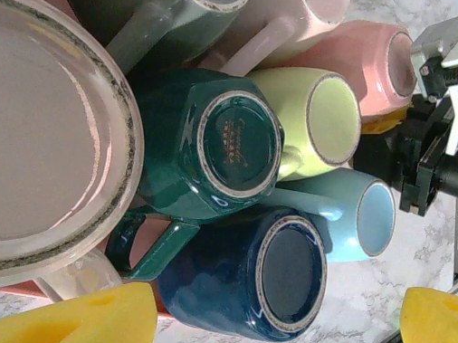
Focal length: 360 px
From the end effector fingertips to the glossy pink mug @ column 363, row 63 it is 0.20 meters.
